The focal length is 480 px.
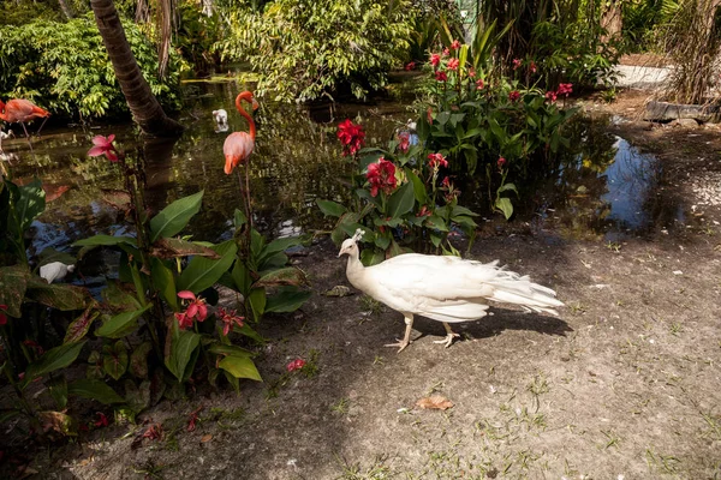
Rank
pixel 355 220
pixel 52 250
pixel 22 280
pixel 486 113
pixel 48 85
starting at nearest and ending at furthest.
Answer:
pixel 22 280 → pixel 52 250 → pixel 355 220 → pixel 486 113 → pixel 48 85

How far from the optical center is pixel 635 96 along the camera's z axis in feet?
30.3

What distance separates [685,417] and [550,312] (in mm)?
768

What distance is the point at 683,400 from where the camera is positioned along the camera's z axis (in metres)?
2.37

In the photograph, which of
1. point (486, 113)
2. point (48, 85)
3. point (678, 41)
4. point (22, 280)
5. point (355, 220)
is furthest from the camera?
point (48, 85)

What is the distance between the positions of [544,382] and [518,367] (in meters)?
0.16

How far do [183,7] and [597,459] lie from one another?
1661 cm

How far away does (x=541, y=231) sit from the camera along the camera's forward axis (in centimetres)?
429

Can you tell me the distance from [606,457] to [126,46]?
6513 millimetres

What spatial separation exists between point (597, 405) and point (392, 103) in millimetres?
8743

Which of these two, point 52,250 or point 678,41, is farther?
point 678,41

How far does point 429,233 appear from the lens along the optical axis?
3656 mm

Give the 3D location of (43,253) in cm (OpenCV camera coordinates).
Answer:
(-176, 8, 267)

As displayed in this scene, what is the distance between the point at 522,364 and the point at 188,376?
178cm

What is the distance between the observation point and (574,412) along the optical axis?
7.68 ft

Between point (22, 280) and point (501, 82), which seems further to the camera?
point (501, 82)

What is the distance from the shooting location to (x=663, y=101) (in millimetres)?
7523

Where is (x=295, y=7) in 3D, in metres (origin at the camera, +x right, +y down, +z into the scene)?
(-1.26, -4.48, 9.24)

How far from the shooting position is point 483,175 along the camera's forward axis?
5.61 m

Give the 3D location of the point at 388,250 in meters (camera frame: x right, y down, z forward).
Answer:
(0.20, 0.07, 3.46)

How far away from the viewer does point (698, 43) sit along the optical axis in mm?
6922

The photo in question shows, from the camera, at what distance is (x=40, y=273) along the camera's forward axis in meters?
3.32

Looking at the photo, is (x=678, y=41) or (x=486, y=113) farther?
(x=678, y=41)
